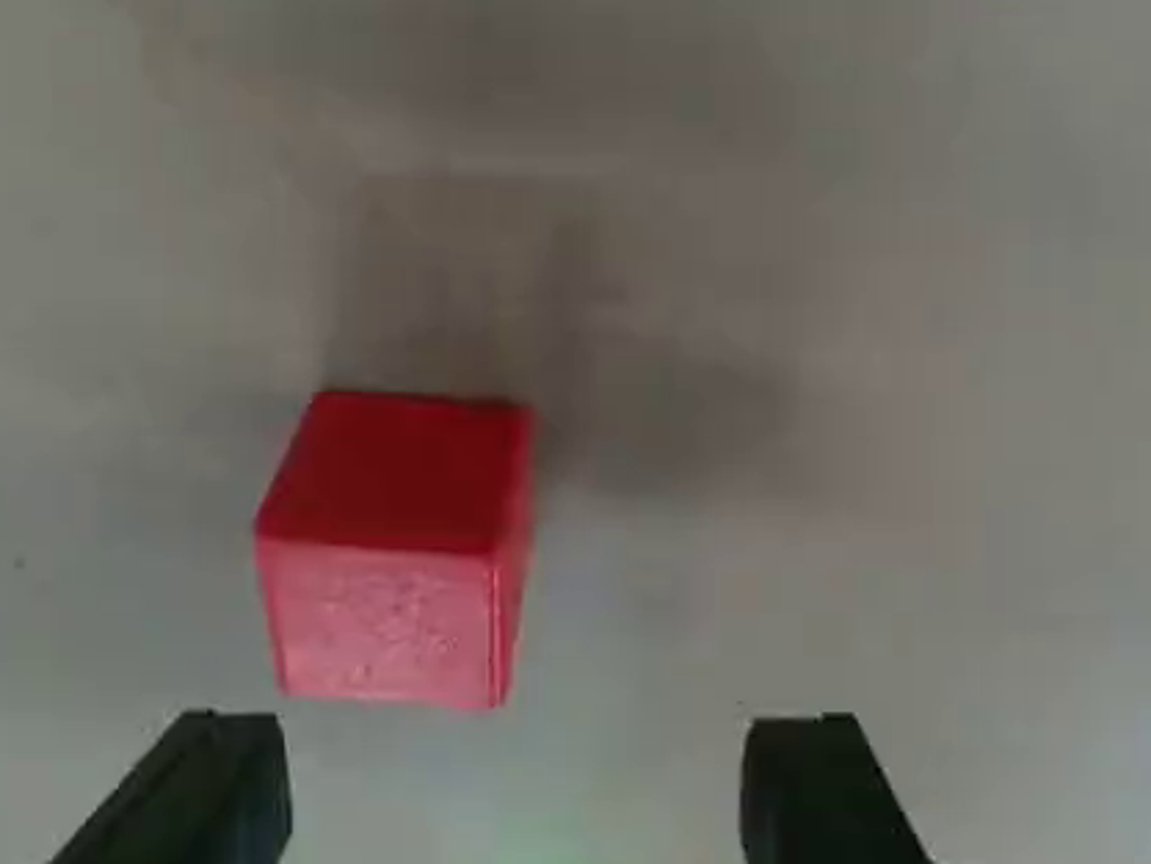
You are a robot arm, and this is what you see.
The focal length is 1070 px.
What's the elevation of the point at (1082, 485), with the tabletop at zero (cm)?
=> 0.0 cm
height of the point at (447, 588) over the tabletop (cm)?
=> 5.0 cm
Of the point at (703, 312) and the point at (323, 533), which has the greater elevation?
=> The point at (323, 533)
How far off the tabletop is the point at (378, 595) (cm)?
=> 5.0 cm
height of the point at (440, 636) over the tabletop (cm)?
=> 5.1 cm
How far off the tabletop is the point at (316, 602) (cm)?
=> 5.0 cm
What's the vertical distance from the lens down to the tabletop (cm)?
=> 19.7 cm
